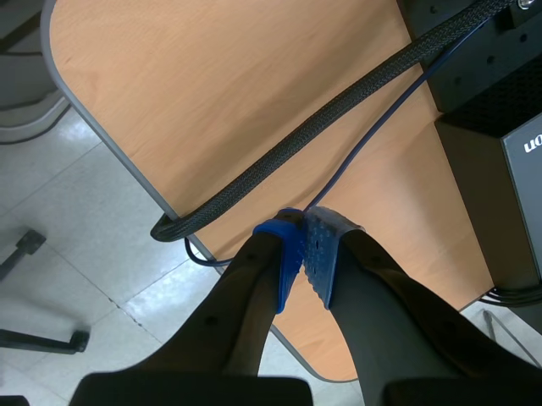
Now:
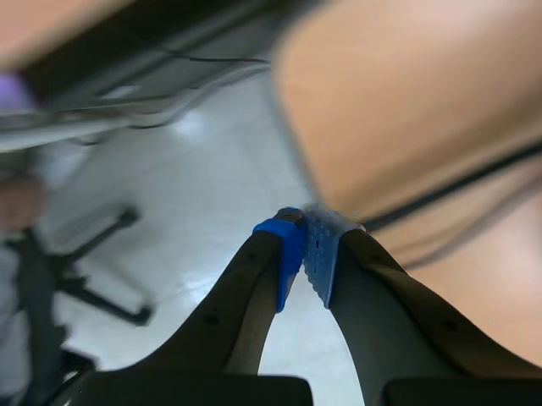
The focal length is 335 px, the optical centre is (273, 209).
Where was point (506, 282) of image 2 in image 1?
[373, 236]
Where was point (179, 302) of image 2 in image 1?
[115, 319]
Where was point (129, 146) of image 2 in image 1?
[8, 165]
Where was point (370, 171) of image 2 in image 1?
[200, 152]
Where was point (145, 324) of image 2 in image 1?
[81, 350]
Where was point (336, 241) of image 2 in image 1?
on the gripper
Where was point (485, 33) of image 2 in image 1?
out of view
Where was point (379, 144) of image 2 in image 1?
[201, 120]
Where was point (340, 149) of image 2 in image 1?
[158, 134]
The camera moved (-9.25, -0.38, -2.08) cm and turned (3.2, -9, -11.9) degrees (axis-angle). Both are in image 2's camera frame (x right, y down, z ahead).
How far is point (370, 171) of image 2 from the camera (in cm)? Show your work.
In image 1: (200, 152)
Lens distortion: small
Without the rotation = (200, 152) rotated by (-3.2, 9, 11.9) degrees = (265, 164)
Parallax in x = 265 - 370 = -105 px
Pixels from centre = 265 - 273 = -8 px
Depth = (focal length · move right - pixels from centre · move ahead) / parallax = (335 · (-9.25) - (-8) · (-2.08)) / (-105) = (-3098.75 - 16.64) / (-105) = -3115.39 / (-105) = 29.7 cm
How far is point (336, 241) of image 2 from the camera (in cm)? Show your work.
In image 1: it moves with the camera, so can't triangulate
Depth by eye ≈ 10.4 cm
